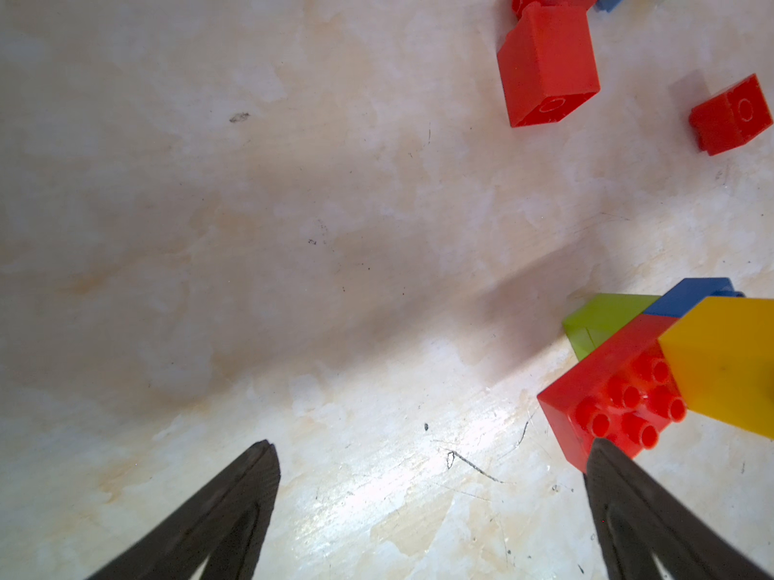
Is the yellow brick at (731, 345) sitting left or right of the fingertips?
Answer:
Right.
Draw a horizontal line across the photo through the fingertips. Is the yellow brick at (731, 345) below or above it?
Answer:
Above.
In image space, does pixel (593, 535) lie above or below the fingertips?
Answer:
Below.
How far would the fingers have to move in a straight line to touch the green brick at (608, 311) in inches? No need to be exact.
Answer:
5 inches.
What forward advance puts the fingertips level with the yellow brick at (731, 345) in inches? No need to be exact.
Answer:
1 inch.
